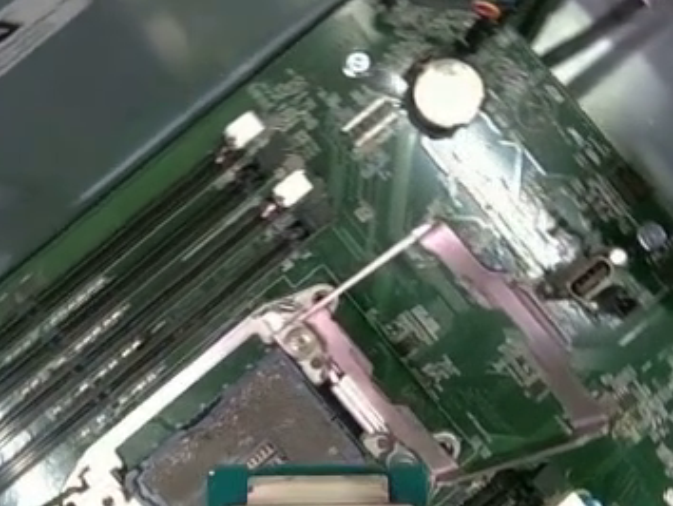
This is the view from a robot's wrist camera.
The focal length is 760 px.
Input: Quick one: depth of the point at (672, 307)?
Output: approximately 23.3cm
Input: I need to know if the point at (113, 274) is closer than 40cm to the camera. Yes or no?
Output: yes
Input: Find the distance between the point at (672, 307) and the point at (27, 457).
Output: approximately 19.5cm
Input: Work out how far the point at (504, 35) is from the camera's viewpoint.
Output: approximately 23.1cm
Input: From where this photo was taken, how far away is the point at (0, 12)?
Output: approximately 10.0cm
